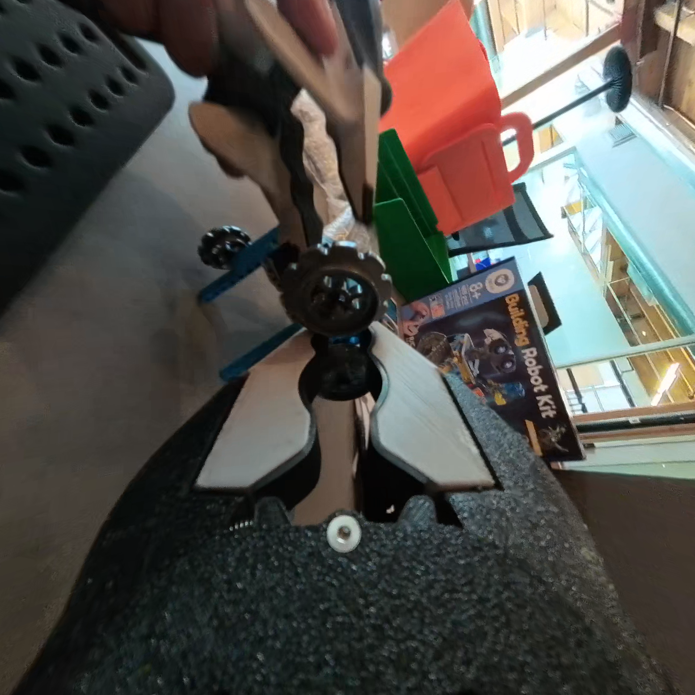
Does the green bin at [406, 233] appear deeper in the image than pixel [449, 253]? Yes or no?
No.
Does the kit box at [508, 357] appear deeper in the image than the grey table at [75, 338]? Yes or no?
Yes.
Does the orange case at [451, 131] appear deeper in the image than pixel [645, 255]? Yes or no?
No.
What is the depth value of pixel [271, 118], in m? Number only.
0.148
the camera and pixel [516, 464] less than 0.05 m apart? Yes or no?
No.
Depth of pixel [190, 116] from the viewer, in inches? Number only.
4.7
